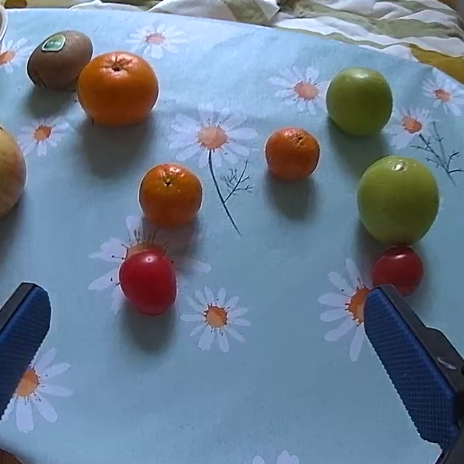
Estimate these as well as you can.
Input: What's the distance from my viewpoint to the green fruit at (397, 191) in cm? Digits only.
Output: 19.5
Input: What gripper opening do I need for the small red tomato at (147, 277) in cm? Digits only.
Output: 3.0
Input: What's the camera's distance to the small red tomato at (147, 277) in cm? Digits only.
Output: 18.6
